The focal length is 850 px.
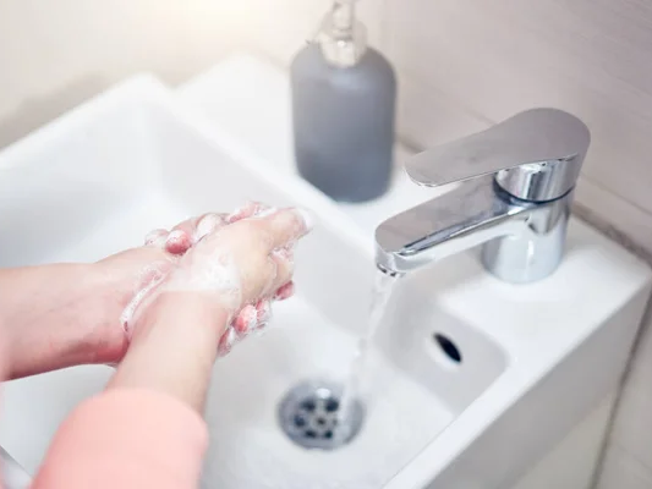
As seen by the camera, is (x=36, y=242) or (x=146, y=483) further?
(x=36, y=242)

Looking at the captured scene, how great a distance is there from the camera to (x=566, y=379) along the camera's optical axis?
612mm

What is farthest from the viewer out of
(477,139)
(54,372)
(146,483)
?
(54,372)

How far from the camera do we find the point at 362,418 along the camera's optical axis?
2.20 feet

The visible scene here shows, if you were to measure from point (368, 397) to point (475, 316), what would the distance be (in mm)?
127

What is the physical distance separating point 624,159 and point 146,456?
0.38 metres

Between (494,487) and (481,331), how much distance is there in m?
0.12

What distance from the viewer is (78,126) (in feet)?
2.40

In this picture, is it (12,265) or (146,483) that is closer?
(146,483)

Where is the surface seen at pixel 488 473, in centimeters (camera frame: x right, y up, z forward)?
(11, -16, 59)

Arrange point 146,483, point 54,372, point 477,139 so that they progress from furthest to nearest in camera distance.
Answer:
1. point 54,372
2. point 477,139
3. point 146,483

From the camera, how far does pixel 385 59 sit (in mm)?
638

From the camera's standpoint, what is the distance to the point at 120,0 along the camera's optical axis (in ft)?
2.56

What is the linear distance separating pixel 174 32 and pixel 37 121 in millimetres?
164

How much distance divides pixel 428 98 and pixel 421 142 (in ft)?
0.16

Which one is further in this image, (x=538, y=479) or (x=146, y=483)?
(x=538, y=479)

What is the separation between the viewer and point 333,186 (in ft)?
2.27

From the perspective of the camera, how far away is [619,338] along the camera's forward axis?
0.64 m

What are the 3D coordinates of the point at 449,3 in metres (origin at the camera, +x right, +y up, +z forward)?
(0.09, 0.18, 0.63)

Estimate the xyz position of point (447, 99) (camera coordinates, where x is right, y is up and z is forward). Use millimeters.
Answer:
(97, 116, 685)

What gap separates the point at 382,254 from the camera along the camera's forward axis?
0.56m

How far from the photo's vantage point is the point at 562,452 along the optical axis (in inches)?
28.2

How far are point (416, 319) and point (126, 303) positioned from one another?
0.21m
